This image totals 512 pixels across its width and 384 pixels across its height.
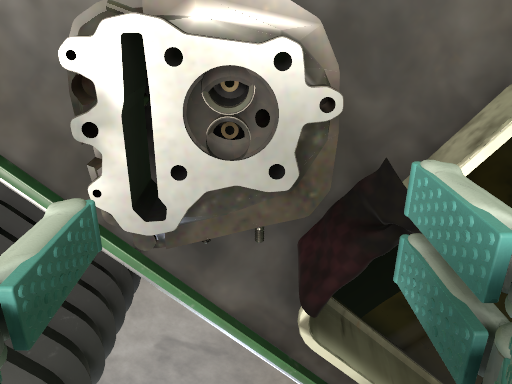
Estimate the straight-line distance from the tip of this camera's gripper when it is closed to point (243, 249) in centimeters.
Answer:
20.6

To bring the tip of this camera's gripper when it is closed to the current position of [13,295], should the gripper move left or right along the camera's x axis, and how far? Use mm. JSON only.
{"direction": "left", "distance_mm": 51}

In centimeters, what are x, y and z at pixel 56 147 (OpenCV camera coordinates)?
(-14.4, -3.2, 29.7)

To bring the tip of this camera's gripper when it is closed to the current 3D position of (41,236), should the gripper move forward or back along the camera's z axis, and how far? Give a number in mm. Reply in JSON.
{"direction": "back", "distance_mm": 21}

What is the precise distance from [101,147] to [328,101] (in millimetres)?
119

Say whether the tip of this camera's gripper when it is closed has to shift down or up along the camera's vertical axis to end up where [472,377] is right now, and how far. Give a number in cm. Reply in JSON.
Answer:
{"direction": "down", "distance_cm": 3.2}

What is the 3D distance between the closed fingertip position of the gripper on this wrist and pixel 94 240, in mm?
51

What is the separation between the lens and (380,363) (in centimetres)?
34.2

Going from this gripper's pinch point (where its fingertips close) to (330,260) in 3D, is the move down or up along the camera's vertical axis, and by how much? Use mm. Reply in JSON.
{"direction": "down", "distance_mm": 33}

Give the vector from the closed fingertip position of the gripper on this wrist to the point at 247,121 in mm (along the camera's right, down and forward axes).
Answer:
(-3, -51, 85)

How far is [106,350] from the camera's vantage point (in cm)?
56.5

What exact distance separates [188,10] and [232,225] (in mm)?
114

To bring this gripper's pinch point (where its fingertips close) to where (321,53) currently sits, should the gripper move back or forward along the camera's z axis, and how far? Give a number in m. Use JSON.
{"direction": "forward", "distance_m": 0.069}

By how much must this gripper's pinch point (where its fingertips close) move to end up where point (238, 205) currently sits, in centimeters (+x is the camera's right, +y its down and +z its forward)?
(-0.8, -0.6, 9.9)

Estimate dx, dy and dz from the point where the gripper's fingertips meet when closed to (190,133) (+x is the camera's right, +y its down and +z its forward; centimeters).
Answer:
(-3.1, -4.3, 7.7)

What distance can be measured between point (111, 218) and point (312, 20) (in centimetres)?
15.1

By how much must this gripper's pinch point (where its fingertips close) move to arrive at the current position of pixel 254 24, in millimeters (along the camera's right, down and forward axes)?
(1, -93, 64)

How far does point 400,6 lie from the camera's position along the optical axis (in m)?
0.264

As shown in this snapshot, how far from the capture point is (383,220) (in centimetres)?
26.1

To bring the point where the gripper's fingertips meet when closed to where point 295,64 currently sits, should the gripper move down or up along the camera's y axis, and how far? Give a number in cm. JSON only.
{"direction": "up", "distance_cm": 7.3}
